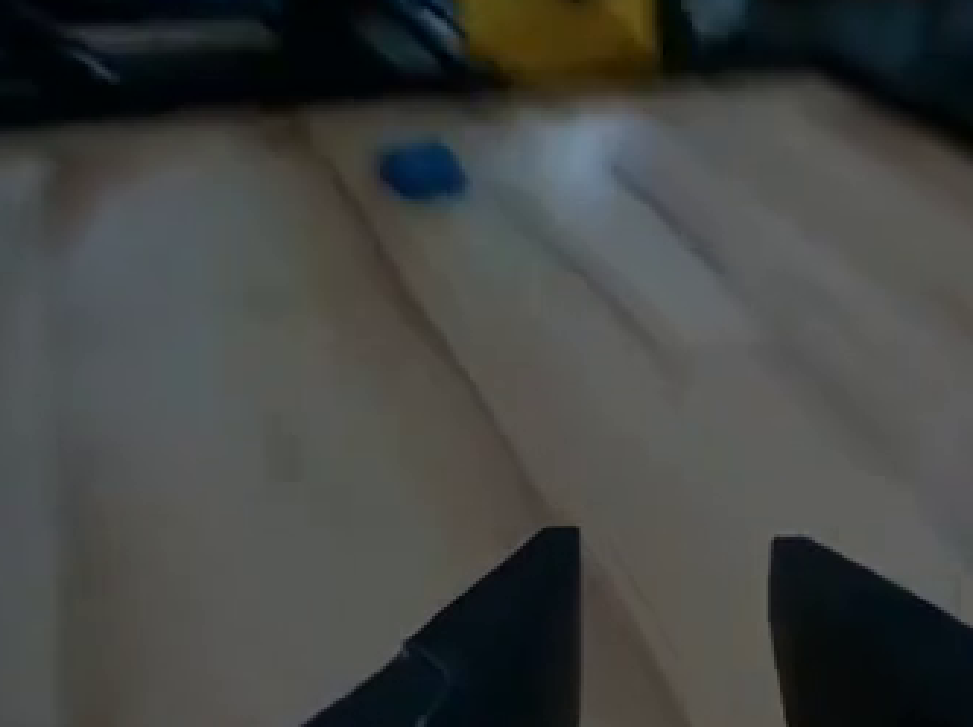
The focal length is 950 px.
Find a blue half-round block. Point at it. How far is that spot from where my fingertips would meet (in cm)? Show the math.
Where the fingertips would meet: pixel (690, 570), depth ≈ 10.9 cm
Blue half-round block: pixel (422, 170), depth ≈ 48.1 cm
Forward = object depth - fingertip depth = 48.1 - 10.9 = 37.2 cm
Right of the fingertips ≈ -10.0 cm
Down from the fingertips ≈ -13.9 cm
Total distance = √(forward² + right² + down²) = √(37.2² + (-10.0)² + (-13.9)²) = 41.0 cm
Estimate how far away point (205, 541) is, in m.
0.279
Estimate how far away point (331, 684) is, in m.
0.243
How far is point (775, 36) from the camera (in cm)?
73.6
